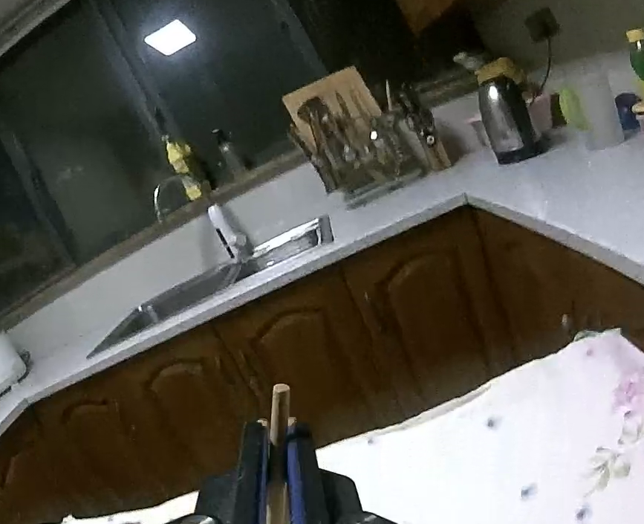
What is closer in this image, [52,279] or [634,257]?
[634,257]

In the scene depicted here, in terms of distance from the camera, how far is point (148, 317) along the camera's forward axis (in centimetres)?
133.7

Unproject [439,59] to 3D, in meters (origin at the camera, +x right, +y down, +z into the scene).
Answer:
(0.462, -0.779, 1.599)

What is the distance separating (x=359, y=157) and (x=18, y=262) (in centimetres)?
148.9

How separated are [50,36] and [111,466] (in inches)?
67.42

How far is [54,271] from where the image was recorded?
1.69m

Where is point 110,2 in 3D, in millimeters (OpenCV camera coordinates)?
(-817, -1099, 1514)

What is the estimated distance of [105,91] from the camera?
5.214 feet

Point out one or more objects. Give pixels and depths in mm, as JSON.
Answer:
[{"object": "white counter", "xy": [633, 224], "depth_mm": 489}]

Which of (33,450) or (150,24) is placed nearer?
(33,450)

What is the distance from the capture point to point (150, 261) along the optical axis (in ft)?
5.20

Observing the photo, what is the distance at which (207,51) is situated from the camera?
62.44 inches

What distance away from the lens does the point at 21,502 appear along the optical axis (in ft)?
3.01

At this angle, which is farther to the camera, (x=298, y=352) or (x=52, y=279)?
(x=52, y=279)

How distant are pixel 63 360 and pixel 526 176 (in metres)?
1.48

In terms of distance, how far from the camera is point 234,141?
5.399 ft

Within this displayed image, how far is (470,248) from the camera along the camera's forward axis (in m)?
1.05

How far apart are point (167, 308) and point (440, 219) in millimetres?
830
